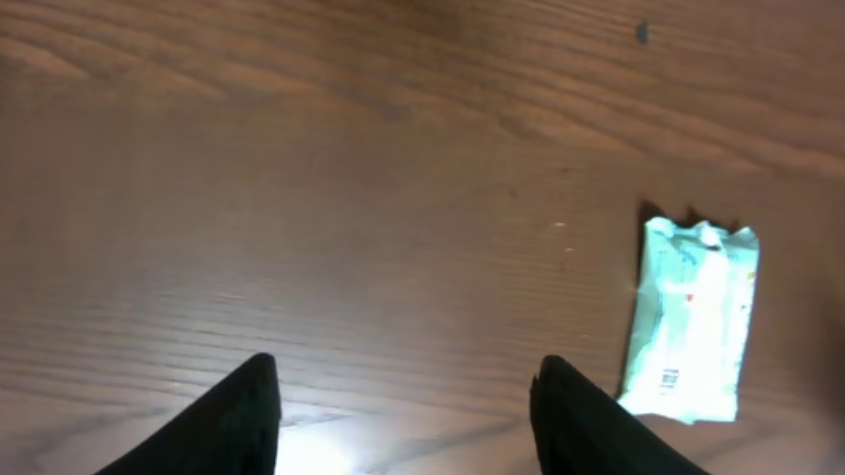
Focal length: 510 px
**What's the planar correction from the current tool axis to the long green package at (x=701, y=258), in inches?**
Go 7.5 in right and 4.0 in down.

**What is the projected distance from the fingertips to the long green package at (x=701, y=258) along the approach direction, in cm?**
20.3 cm from the fingertips.

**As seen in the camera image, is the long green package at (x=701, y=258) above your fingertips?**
Yes.

